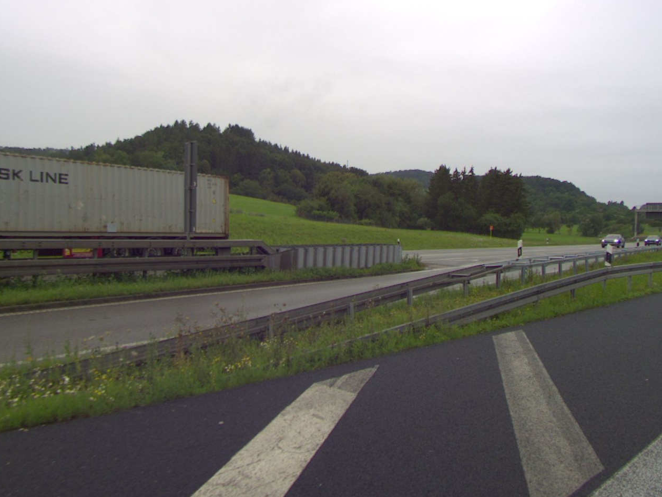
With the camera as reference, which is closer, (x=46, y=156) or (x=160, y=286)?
(x=160, y=286)

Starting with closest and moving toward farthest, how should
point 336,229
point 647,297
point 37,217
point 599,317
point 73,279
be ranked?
point 599,317 < point 73,279 < point 647,297 < point 37,217 < point 336,229

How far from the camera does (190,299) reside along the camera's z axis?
11.2 meters

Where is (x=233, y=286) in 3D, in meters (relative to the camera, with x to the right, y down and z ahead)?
(-2.57, 0.95, 13.45)

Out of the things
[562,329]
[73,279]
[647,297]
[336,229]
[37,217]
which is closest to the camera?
[562,329]

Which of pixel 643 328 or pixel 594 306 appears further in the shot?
pixel 594 306

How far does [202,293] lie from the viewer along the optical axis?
12154 millimetres

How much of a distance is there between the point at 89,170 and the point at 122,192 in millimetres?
1473

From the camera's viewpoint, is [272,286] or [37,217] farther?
[37,217]

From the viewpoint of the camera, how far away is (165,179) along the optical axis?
20140 mm

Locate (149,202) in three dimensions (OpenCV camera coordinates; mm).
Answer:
(-7051, -1714, 19585)

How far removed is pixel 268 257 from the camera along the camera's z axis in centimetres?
1542

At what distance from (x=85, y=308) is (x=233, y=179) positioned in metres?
13.9

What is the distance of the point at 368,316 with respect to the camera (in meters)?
8.65

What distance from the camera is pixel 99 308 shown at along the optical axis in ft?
31.1

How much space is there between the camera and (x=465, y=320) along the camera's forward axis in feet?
29.8

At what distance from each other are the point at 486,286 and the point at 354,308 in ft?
21.1

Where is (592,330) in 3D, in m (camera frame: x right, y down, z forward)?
(4.11, 1.25, 8.75)

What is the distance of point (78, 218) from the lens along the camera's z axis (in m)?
17.4

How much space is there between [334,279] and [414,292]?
236 inches

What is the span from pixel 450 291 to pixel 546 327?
322 cm

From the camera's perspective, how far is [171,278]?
12.7 m

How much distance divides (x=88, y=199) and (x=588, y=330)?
51.5ft
